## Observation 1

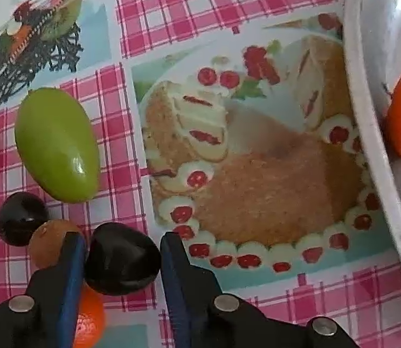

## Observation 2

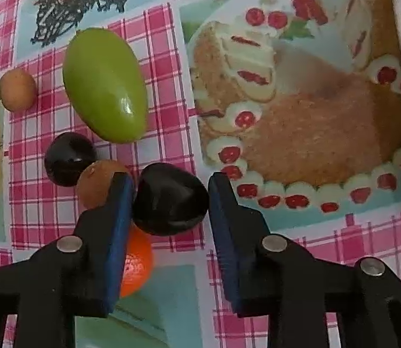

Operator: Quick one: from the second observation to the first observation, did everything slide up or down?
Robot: down
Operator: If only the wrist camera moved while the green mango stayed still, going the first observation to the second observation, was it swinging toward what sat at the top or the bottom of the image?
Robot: the bottom
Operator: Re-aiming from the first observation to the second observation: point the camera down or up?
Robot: down
